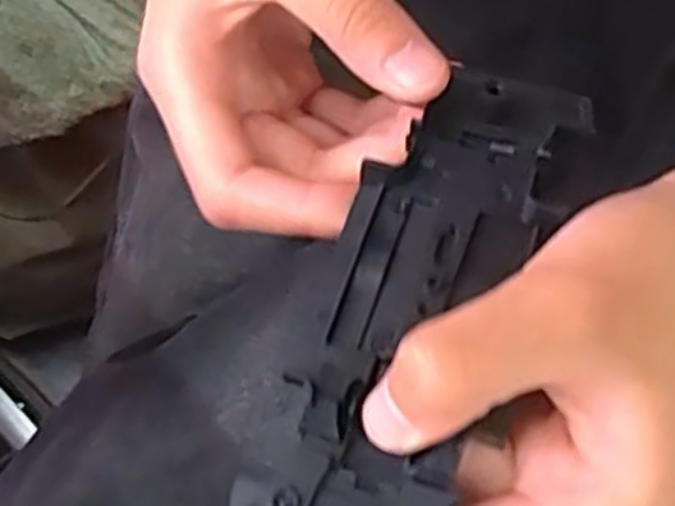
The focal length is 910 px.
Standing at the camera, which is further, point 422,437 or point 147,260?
point 147,260

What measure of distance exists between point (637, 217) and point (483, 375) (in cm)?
5.2

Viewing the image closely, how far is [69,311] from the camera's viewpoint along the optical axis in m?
0.874

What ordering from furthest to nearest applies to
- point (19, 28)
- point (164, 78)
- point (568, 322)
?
point (19, 28) > point (164, 78) > point (568, 322)

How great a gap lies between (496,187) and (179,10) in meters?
0.089

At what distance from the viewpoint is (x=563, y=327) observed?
16.9 cm

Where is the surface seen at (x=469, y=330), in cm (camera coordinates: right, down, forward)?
(2.4, 1.4, 16.6)

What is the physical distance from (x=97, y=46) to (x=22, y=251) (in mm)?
215

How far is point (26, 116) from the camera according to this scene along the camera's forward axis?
0.608 metres

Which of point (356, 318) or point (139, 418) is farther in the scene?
point (139, 418)

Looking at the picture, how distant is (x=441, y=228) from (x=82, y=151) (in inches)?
20.90

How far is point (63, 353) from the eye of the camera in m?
0.995

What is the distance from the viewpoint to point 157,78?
0.227m

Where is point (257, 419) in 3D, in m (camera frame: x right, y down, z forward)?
(-0.034, 0.071, 0.386)

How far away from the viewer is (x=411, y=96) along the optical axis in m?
0.212

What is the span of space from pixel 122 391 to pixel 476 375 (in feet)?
0.903

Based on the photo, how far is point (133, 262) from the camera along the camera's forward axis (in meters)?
0.457

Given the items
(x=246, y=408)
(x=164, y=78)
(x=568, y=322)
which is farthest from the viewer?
(x=246, y=408)

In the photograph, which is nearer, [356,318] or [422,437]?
[422,437]

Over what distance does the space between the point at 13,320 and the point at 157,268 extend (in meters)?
0.470

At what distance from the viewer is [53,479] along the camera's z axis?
395mm

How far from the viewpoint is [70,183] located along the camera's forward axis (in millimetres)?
696

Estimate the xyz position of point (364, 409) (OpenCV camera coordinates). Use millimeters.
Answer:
(5, 31, 182)
